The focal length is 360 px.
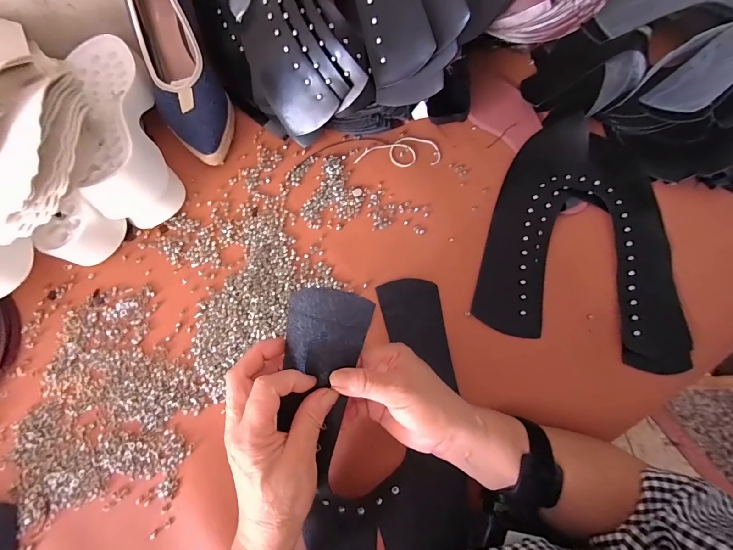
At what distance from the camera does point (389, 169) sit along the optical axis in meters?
0.438

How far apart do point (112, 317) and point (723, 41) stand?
2.445 ft

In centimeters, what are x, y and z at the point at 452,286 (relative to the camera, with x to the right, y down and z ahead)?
(9.4, 1.3, 39.6)

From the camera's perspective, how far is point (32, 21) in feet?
1.351

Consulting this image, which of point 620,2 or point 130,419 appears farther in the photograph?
point 620,2

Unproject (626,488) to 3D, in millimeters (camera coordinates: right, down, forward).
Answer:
(207, 169, 289)

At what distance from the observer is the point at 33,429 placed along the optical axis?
13.61 inches

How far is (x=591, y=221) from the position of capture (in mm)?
420

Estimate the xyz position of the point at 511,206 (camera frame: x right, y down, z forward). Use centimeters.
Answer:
(16.8, -7.9, 42.3)

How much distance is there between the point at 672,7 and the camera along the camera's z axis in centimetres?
46.9

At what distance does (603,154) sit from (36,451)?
2.261ft

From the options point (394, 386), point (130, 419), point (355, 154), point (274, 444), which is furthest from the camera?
point (355, 154)

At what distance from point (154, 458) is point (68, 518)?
0.084 meters

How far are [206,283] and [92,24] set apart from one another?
0.353 metres

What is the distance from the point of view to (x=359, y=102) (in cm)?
38.3

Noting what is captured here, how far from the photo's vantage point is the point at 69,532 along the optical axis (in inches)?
12.71

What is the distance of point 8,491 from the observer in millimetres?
328

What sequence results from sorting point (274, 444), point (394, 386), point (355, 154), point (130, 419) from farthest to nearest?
1. point (355, 154)
2. point (130, 419)
3. point (394, 386)
4. point (274, 444)

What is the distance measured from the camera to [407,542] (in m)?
0.310

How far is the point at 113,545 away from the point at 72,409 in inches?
5.06

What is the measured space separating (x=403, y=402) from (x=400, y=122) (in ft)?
1.124

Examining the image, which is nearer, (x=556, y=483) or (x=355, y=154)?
(x=556, y=483)

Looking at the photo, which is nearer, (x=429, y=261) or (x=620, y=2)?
(x=429, y=261)
